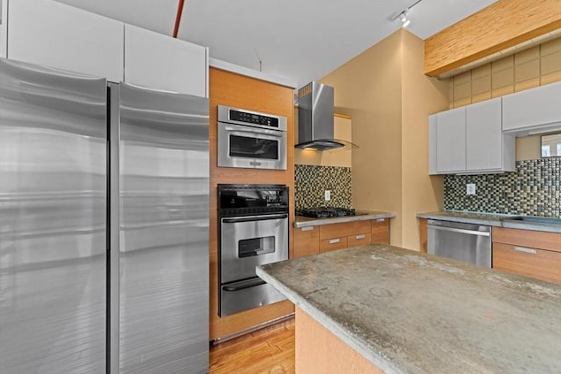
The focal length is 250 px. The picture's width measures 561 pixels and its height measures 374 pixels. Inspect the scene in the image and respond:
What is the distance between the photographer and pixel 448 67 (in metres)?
2.99

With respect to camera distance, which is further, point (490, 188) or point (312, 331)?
point (490, 188)

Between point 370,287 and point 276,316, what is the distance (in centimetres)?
183

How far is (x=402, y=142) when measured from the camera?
9.57 ft

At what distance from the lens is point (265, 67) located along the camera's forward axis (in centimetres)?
375

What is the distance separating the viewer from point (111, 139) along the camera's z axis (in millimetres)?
1451

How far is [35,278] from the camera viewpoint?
1.24 metres

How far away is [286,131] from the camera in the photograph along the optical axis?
7.80 ft

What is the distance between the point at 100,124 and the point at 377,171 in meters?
2.89

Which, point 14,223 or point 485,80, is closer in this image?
point 14,223

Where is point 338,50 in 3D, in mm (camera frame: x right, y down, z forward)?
(780, -1819, 3347)

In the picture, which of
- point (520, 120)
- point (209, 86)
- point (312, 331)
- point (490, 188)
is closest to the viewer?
point (312, 331)

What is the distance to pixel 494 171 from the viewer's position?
8.84 feet

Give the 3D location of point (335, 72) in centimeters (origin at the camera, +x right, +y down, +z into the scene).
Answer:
(84, -176, 386)

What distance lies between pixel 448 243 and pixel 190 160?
277cm

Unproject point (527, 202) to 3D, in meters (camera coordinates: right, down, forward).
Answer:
(2.64, 0.17, 2.67)

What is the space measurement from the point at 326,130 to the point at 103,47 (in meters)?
2.16

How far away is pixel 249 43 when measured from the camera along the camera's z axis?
3.14 metres

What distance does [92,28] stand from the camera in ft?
4.84

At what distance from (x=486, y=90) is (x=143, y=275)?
13.2 ft

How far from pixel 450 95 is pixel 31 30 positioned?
423cm

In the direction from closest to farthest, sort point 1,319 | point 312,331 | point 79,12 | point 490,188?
1. point 312,331
2. point 1,319
3. point 79,12
4. point 490,188

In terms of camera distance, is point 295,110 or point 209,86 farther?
point 295,110
